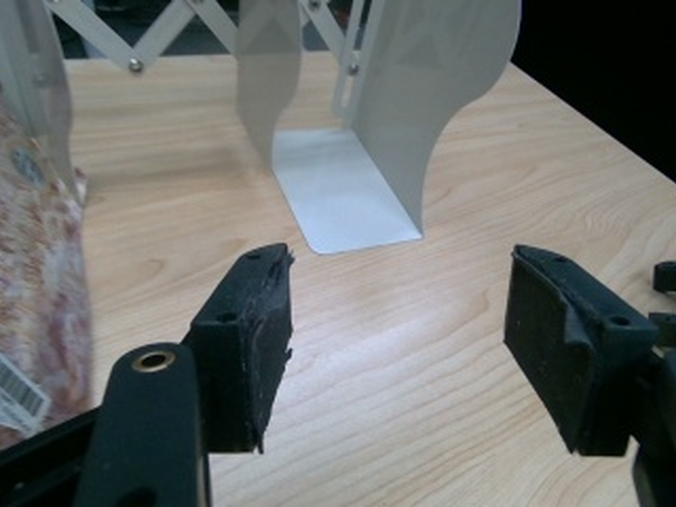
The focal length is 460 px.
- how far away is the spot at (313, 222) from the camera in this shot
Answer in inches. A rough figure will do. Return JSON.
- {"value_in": 12}
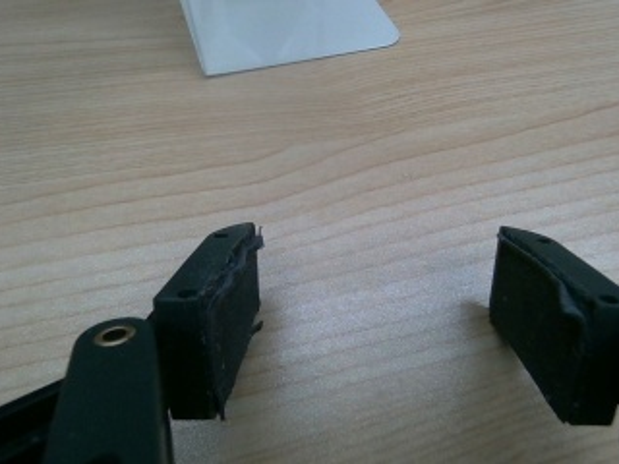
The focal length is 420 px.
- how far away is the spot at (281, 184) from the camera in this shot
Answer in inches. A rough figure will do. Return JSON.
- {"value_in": 5}
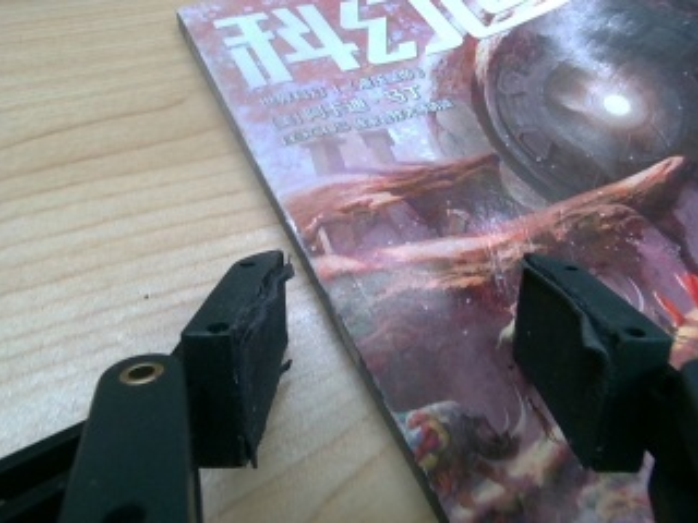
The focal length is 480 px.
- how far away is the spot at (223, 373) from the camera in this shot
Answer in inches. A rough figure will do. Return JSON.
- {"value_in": 3}
